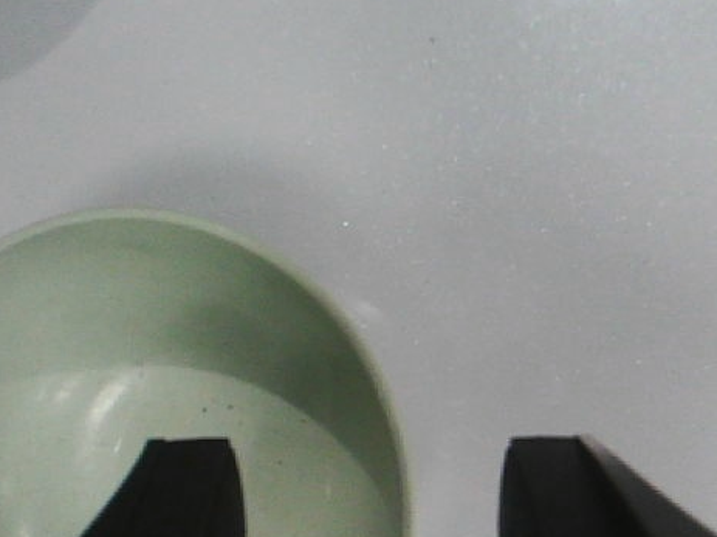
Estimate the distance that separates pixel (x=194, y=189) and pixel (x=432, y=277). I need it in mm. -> I'd say 80 millimetres.
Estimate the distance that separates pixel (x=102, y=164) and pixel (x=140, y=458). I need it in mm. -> I'd say 163 millimetres.
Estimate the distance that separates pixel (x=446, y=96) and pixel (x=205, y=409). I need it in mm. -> I'd say 117 millimetres.
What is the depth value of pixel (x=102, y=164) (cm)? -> 24.5 centimetres, roughly.
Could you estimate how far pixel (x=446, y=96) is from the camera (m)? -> Approximately 0.228 metres.
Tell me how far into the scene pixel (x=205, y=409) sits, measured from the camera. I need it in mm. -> 226 millimetres from the camera.
